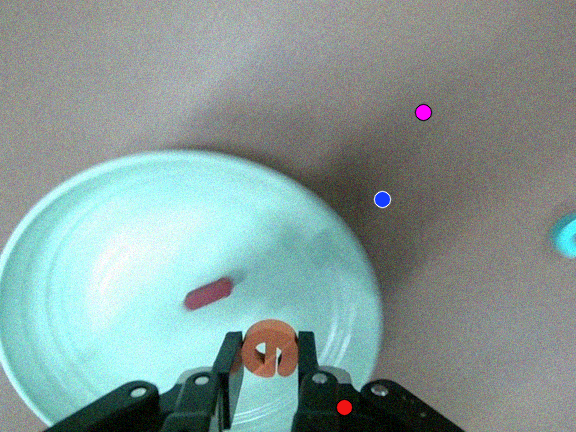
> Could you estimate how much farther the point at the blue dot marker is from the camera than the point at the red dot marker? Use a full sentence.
Compared with the point at the red dot marker, the point at the blue dot marker is farther from the lens by 84 mm.
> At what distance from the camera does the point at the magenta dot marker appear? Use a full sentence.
The z-distance from the camera to the point at the magenta dot marker is 181 mm.
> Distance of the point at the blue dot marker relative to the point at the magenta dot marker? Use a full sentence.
The estimated distance from the point at the blue dot marker to the point at the magenta dot marker is 49 mm.
